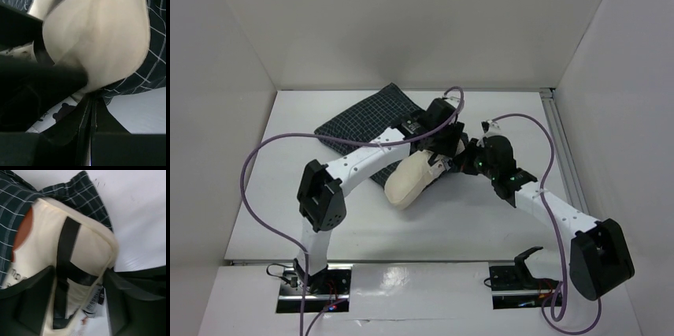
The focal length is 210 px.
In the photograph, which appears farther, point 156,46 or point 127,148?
point 156,46

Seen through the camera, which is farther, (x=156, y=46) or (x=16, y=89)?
(x=156, y=46)

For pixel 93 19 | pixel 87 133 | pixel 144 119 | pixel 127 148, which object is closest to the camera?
pixel 127 148

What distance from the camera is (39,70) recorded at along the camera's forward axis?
0.10 m

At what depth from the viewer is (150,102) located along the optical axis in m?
0.27

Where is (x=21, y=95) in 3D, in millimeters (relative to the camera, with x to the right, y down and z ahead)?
(-31, 6, 106)

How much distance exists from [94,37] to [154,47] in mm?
55

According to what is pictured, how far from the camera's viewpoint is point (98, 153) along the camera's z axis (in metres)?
0.03

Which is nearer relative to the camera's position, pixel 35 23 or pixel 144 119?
pixel 35 23

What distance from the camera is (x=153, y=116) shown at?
262 millimetres

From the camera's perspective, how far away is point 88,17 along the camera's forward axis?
0.12m

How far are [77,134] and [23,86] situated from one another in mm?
41

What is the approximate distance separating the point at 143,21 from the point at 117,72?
0.119 feet

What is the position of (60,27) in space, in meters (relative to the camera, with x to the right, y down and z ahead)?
(-0.013, -0.034, 0.126)

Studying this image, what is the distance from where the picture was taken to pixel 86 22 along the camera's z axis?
0.12 metres

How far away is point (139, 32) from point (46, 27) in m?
0.06

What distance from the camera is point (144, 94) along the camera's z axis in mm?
271

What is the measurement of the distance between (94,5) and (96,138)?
0.10m

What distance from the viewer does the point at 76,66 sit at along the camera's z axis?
0.12 m

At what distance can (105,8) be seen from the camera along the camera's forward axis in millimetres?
115

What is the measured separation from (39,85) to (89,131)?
0.123 feet

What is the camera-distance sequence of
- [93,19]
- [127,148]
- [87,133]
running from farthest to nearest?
[93,19] > [87,133] > [127,148]

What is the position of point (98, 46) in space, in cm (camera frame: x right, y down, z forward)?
(0.9, -2.1, 12.1)
